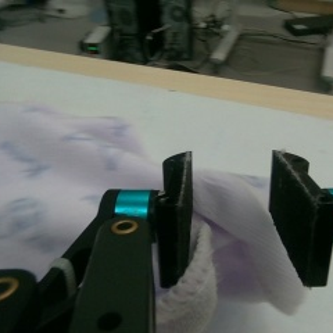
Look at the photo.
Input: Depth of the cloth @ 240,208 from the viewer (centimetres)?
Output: 11.0 centimetres
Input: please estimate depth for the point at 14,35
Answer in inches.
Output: 78.9 inches
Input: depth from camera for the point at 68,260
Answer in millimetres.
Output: 67 millimetres
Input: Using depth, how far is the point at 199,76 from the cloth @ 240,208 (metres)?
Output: 0.306 metres
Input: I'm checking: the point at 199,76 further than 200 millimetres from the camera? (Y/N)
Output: Y
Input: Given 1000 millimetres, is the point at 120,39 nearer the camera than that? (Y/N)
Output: N
